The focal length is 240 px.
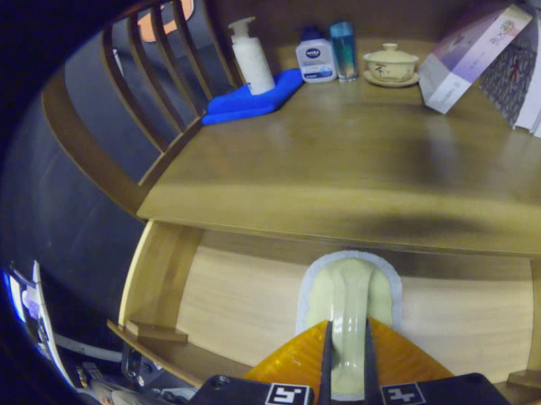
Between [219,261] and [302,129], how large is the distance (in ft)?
0.75

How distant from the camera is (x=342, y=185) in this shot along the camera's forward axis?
0.18m

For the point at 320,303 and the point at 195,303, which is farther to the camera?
the point at 195,303

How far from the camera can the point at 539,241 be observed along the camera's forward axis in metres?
0.08

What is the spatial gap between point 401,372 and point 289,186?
17.5 cm

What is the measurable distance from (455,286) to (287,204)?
207 mm

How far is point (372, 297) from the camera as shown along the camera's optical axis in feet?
0.42

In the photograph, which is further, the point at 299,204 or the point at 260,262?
the point at 260,262

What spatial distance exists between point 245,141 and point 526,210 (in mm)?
308

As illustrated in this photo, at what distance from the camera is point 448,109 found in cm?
20.0

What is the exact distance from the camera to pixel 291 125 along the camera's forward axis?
277 mm

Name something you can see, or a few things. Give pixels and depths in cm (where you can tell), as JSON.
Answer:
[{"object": "lidded cup", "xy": [391, 64], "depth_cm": 24.1}, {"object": "blue cloth", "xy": [249, 101], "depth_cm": 32.7}, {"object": "pump bottle", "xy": [252, 55]}, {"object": "drawer", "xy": [241, 313], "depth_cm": 26.6}]

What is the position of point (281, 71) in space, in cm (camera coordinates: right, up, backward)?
(-0.6, 29.2, -39.2)

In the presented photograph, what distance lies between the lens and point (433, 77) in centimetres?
20.2

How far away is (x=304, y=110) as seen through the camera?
29.8 cm

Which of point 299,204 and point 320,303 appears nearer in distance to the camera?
point 320,303

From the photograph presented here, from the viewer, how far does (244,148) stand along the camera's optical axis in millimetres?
276

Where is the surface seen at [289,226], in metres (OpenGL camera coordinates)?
(0.014, -0.020, -0.175)
